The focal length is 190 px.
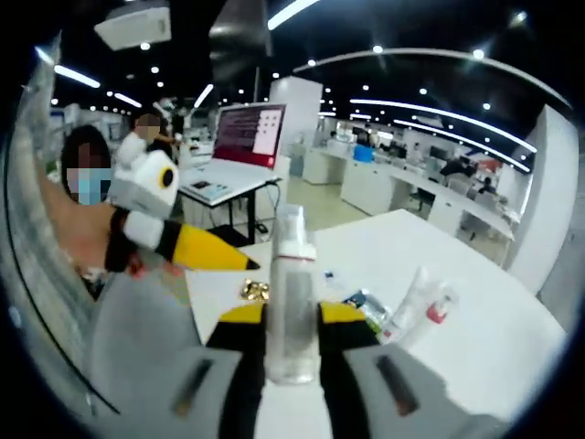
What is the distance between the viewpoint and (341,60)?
112.39 inches

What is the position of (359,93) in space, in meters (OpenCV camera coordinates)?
(1.979, -3.709, 4.566)

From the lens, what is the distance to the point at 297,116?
427.7cm

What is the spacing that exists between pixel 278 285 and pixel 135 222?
12.3cm

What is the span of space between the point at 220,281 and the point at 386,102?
6.017m

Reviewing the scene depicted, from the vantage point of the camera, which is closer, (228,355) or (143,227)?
(228,355)

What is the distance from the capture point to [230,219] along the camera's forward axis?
69.51 inches

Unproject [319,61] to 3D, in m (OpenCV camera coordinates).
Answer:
(0.546, -3.244, 2.952)

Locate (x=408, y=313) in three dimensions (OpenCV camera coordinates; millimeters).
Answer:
(189, 156, 245)

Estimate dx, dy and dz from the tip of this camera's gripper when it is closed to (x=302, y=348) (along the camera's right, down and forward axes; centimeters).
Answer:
(-0.6, 1.8, -3.8)

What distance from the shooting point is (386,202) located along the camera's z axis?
260.9 centimetres

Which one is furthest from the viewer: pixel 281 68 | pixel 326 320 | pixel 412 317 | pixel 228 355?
pixel 281 68

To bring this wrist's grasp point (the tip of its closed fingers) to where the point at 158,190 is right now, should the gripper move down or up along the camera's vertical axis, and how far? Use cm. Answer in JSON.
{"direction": "up", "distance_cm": 8.5}

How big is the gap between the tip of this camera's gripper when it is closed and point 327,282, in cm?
35.7

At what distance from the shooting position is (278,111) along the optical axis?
535 mm

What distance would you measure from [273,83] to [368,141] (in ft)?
10.142

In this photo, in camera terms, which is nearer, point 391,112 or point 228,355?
point 228,355

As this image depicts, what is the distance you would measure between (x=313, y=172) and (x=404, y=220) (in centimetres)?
309.2

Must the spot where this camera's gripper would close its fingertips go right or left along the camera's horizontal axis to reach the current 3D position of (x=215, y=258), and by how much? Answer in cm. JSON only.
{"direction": "left", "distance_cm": 6.7}

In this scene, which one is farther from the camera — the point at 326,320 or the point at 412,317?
the point at 412,317

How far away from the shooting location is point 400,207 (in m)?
2.926

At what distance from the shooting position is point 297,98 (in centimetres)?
408.4

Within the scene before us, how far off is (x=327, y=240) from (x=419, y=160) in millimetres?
5722

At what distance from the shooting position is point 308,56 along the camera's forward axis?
2.856 m

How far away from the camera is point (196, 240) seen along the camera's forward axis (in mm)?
126

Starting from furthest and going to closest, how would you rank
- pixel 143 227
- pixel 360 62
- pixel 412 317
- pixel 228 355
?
pixel 360 62
pixel 412 317
pixel 143 227
pixel 228 355

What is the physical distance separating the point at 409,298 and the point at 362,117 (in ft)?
21.161
